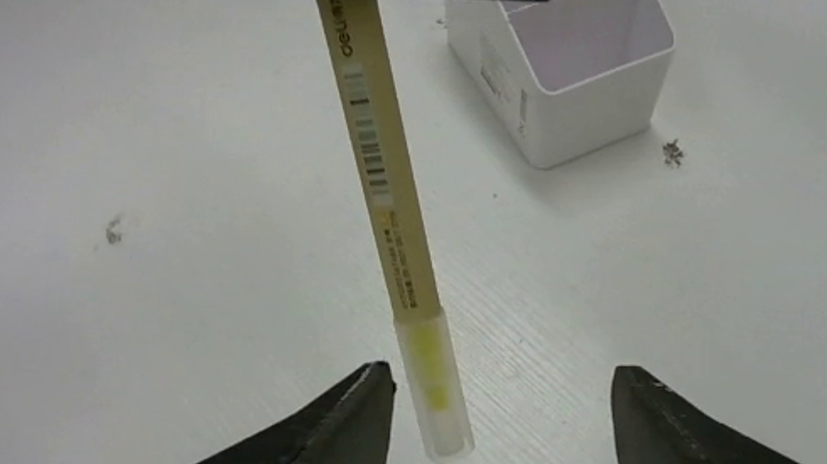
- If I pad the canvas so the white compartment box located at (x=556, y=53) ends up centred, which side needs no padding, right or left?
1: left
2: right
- 1
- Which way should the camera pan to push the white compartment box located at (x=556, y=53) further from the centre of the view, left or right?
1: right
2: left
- 2
